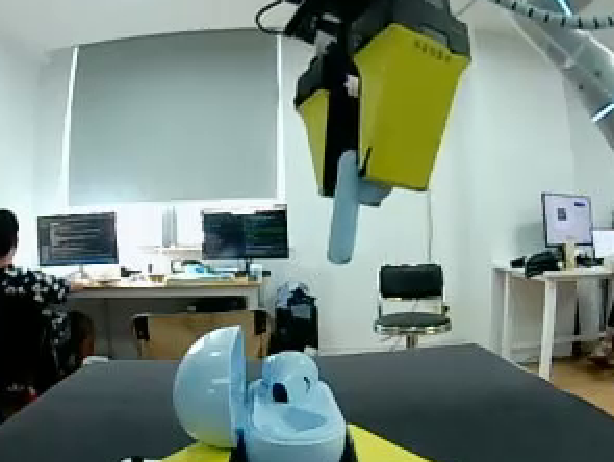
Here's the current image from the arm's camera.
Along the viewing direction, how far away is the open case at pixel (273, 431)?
I'd estimate 9.7 cm.
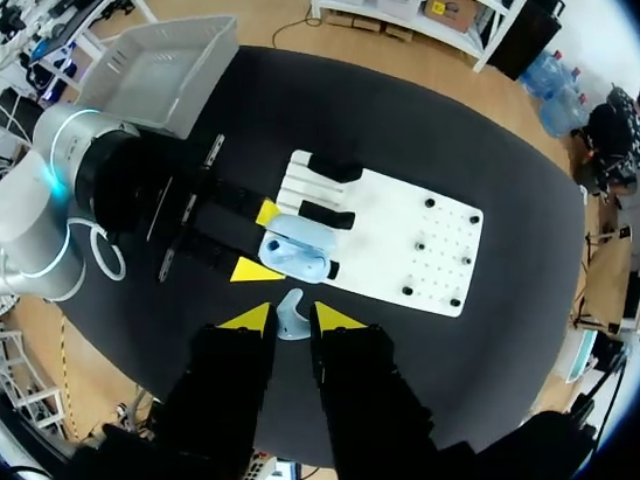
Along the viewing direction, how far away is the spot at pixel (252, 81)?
I'd estimate 33.7 cm.
